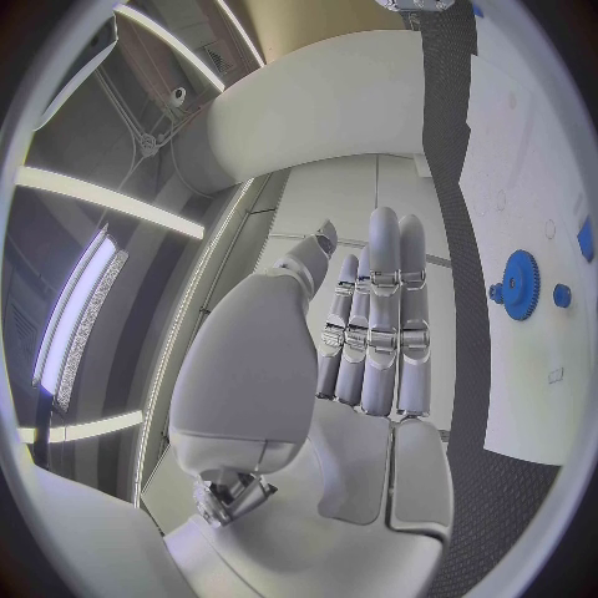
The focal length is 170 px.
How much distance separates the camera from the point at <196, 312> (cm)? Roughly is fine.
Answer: 156
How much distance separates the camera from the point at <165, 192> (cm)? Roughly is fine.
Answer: 129
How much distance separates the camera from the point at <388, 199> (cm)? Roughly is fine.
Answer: 115
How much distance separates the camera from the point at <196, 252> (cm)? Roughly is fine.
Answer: 145
